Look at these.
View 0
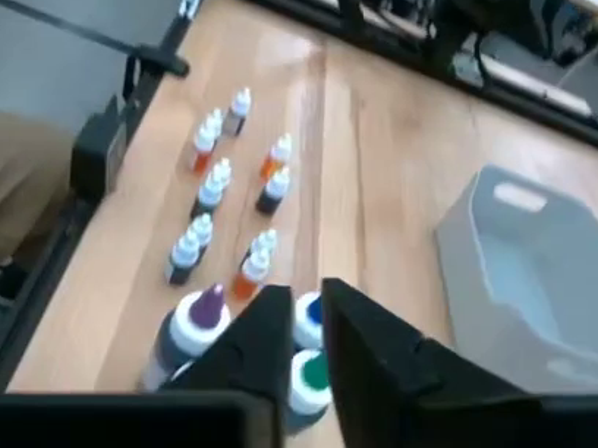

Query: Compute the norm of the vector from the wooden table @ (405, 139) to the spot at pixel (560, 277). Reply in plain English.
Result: A straight line from the wooden table @ (405, 139) to the spot at pixel (560, 277) would be 9.0 in long.
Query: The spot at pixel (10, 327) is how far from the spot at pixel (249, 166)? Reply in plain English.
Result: The Euclidean distance from the spot at pixel (249, 166) to the spot at pixel (10, 327) measures 9.8 in.
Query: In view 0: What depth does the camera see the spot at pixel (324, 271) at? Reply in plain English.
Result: The spot at pixel (324, 271) has a depth from the camera of 16.0 in.
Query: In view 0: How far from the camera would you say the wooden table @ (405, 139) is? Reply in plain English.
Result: Measured from the camera, the wooden table @ (405, 139) is 23.5 in away.
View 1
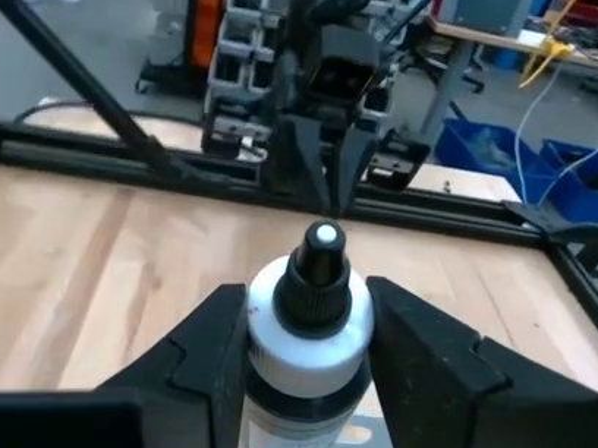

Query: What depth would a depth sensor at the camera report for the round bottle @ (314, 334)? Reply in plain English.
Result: The round bottle @ (314, 334) sits 3.5 in from the camera.
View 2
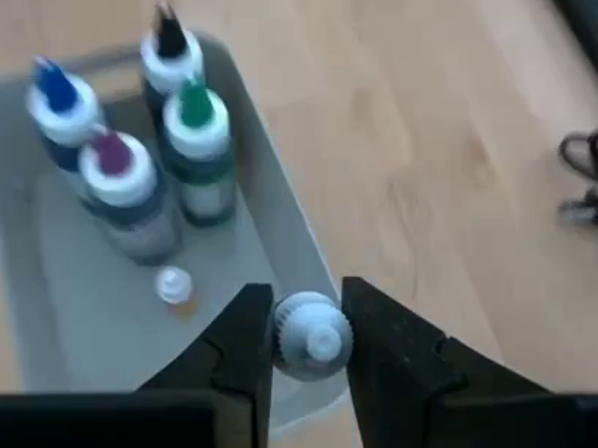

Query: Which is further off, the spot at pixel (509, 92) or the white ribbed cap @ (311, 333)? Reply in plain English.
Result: Between the spot at pixel (509, 92) and the white ribbed cap @ (311, 333), the one lying at greater depth is the spot at pixel (509, 92).
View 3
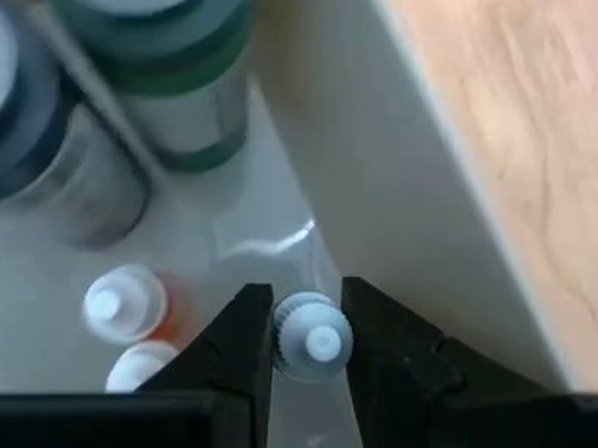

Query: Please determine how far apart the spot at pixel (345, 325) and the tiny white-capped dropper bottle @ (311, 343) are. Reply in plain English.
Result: The direct distance between the spot at pixel (345, 325) and the tiny white-capped dropper bottle @ (311, 343) works out to 0.3 in.
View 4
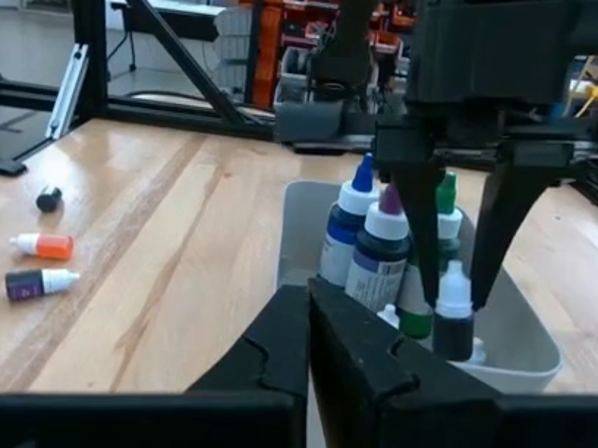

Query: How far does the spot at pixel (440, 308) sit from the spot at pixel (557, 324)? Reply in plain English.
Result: The direct distance between the spot at pixel (557, 324) and the spot at pixel (440, 308) works out to 8.4 in.
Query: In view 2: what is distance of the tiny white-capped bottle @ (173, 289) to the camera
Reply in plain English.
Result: The distance between the lens and the tiny white-capped bottle @ (173, 289) is 9.9 in.
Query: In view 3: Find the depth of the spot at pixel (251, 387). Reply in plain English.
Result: The z-distance from the camera to the spot at pixel (251, 387) is 2.4 in.
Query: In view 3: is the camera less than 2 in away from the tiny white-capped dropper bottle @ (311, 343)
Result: No.
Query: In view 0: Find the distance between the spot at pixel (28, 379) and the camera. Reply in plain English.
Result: In camera coordinates, the spot at pixel (28, 379) has a depth of 10.2 in.
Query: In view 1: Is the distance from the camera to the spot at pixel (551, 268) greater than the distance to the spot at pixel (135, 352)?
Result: Yes.
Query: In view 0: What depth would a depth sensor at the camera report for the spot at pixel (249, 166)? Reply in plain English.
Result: The spot at pixel (249, 166) sits 17.8 in from the camera.
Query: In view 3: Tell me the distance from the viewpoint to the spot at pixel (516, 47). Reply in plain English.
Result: Along the camera's viewing axis, the spot at pixel (516, 47) is 6.5 in out.
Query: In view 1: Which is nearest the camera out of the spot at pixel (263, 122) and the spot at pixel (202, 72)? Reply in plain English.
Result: Between the spot at pixel (263, 122) and the spot at pixel (202, 72), the lens is nearest to the spot at pixel (263, 122).
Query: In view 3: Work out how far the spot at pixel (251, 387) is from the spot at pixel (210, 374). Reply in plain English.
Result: Taking depth into account, the spot at pixel (251, 387) and the spot at pixel (210, 374) are 0.2 in apart.
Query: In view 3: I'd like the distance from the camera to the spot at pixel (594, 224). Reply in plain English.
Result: The distance between the lens and the spot at pixel (594, 224) is 6.3 in.
